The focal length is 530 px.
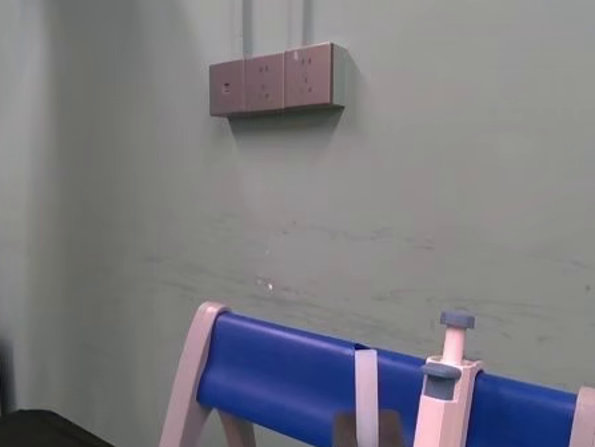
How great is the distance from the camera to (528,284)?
621 millimetres

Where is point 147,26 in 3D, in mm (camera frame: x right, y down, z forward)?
(-304, -402, 1103)

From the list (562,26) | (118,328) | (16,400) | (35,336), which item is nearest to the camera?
(562,26)

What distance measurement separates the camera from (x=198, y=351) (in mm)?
399

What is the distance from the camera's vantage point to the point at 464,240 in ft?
2.208

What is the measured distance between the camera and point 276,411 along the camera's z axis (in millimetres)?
354

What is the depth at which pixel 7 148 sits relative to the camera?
1554 mm

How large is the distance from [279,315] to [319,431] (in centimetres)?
56.0

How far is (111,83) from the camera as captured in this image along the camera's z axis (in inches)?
47.05

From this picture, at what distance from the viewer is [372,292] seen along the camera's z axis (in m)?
0.766

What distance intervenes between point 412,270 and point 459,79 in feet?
0.858

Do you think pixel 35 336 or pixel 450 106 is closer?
pixel 450 106

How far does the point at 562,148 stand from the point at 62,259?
1209 millimetres

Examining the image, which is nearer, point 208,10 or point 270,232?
point 270,232

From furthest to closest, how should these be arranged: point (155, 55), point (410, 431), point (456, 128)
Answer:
point (155, 55)
point (456, 128)
point (410, 431)

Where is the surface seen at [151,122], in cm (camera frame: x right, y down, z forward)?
(-29.7, -20.7, 110.4)

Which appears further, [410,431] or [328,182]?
[328,182]

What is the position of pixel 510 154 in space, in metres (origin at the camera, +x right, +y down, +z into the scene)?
(0.262, -0.086, 0.633)

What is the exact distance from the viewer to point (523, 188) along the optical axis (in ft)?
2.044

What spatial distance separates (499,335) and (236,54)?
638 millimetres

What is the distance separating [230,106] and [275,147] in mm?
103

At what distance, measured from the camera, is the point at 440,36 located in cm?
68.8

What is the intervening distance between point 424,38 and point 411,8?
0.047 m
